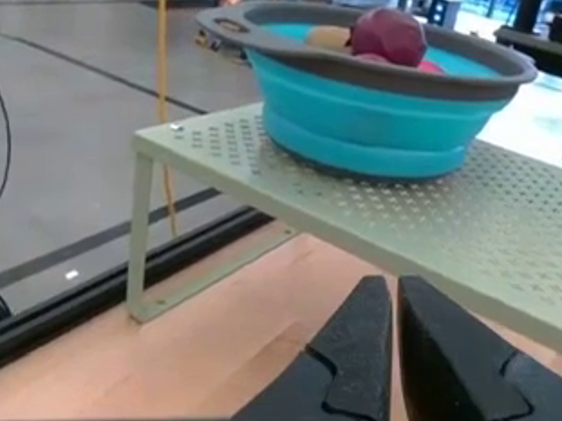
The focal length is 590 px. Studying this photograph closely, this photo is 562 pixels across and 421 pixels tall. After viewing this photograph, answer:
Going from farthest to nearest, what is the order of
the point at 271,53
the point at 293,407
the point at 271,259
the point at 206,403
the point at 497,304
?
the point at 271,259
the point at 206,403
the point at 271,53
the point at 497,304
the point at 293,407

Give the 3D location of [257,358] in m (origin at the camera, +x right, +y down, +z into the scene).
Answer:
(-0.016, 0.106, 0.428)

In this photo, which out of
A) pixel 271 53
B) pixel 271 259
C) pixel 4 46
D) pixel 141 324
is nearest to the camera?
pixel 271 53

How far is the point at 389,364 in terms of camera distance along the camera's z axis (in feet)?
0.24

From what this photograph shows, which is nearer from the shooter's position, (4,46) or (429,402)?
(429,402)

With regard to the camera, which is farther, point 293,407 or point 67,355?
point 67,355

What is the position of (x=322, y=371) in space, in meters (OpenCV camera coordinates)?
(0.005, 0.019, 0.069)

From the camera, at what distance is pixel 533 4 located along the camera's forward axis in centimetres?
124.2

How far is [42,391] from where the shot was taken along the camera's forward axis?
37.9 cm

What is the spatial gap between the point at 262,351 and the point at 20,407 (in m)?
0.16

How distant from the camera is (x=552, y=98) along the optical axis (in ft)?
13.60

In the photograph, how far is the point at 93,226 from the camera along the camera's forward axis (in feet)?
7.14

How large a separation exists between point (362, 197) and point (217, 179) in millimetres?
85

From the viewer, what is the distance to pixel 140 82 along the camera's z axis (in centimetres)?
370.2

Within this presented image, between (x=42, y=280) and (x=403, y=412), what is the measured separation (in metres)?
1.67

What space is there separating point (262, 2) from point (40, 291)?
1597 millimetres

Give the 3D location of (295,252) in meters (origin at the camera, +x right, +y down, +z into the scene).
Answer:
(0.016, 0.040, 0.566)

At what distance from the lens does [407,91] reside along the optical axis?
296 mm

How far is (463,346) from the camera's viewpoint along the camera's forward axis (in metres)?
0.07

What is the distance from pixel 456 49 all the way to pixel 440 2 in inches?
180.69

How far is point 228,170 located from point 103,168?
2364mm

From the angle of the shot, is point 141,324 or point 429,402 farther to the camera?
point 141,324

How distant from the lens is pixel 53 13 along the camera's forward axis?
4935 mm
